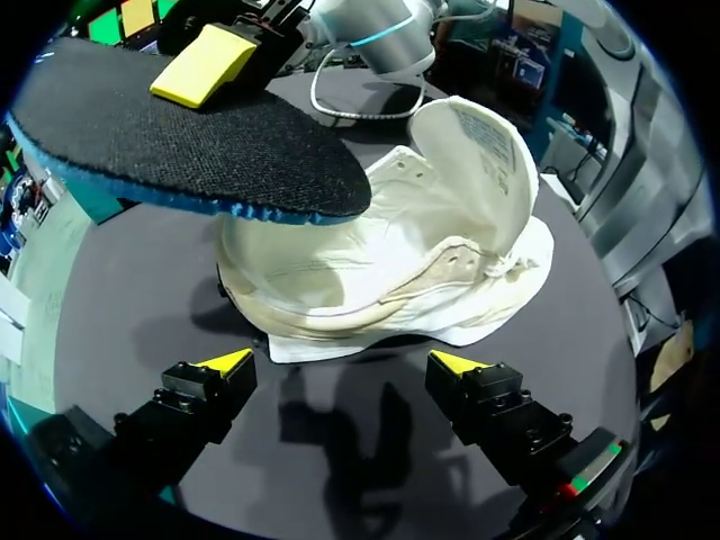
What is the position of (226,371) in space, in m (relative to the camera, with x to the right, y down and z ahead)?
(-0.045, 0.037, 0.072)

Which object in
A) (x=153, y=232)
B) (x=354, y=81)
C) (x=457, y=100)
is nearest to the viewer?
(x=457, y=100)

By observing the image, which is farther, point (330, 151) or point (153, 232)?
point (153, 232)

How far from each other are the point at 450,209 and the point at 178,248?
297 millimetres

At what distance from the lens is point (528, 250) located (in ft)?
0.487

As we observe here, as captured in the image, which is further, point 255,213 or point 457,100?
point 457,100

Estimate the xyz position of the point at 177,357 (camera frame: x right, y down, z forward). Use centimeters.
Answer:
(-16.8, 8.4, 17.2)

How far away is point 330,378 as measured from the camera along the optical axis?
0.171 m

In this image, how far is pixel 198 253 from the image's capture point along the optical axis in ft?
0.761

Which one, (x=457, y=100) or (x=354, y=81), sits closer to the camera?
(x=457, y=100)

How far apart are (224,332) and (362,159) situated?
277 millimetres

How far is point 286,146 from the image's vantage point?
7.1 centimetres

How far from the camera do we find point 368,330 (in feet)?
0.404

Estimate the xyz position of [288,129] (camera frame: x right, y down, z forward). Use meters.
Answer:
(-0.024, -0.054, 0.078)

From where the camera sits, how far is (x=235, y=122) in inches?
2.40

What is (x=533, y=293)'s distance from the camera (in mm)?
160

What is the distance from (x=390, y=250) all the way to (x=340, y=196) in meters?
0.118

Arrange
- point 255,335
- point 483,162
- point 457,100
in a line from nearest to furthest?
point 457,100 → point 483,162 → point 255,335

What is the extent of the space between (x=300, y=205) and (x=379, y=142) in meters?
0.335

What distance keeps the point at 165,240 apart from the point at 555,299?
1.599ft

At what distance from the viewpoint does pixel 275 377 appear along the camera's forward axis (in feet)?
0.557

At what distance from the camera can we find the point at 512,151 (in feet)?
0.209

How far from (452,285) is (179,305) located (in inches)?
9.78
